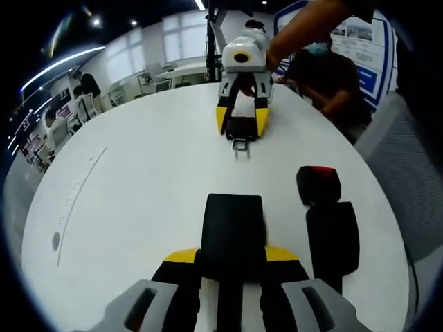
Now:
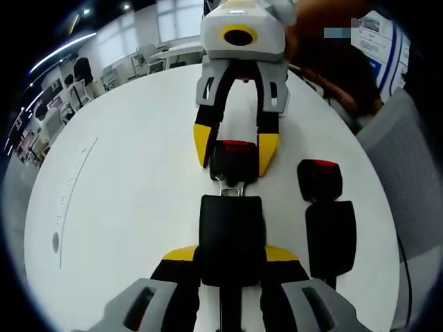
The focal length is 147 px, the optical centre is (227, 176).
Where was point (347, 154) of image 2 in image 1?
[345, 163]
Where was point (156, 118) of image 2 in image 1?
[164, 131]
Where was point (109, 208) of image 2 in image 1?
[114, 210]
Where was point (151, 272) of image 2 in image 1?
[152, 273]
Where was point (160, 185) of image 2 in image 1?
[167, 190]
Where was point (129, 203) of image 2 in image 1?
[136, 206]
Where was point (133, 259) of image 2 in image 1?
[134, 258]
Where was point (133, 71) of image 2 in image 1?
[139, 90]
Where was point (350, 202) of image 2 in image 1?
[349, 202]
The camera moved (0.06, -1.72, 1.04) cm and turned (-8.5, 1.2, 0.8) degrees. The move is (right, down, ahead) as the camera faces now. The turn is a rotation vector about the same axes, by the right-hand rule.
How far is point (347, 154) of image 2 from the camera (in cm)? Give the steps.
Same point in image 1: (345, 163)
Lens distortion: too large to triangulate
Estimated depth ≈ 18.2 cm
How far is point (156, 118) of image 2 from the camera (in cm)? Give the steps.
Same point in image 1: (164, 131)
Lens distortion: too large to triangulate
Estimated depth ≈ 23.9 cm
